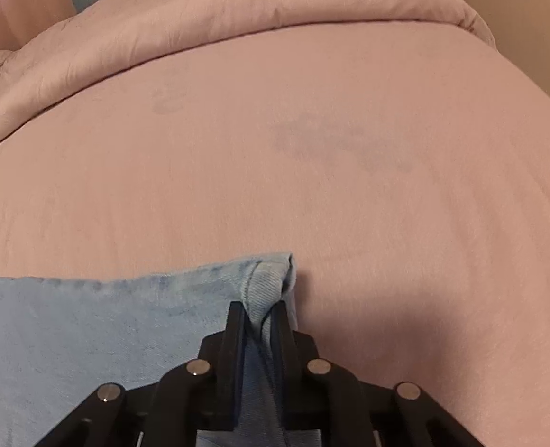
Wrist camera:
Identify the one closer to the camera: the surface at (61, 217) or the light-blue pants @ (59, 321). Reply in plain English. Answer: When the surface at (61, 217) and the light-blue pants @ (59, 321) are compared by distance to the camera, the closer is the light-blue pants @ (59, 321).
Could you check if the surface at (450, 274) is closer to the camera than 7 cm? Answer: no
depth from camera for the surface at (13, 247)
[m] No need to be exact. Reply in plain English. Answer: The surface at (13, 247) is at a depth of 0.24 m.
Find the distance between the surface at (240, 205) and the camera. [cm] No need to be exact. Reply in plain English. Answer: The range from the camera to the surface at (240, 205) is 20 cm.
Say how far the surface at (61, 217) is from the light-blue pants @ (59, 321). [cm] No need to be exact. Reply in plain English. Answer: In the real scene, the surface at (61, 217) and the light-blue pants @ (59, 321) are separated by 12 cm, point to point.
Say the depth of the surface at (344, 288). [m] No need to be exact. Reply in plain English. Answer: From the lens, the surface at (344, 288) is about 0.16 m away.
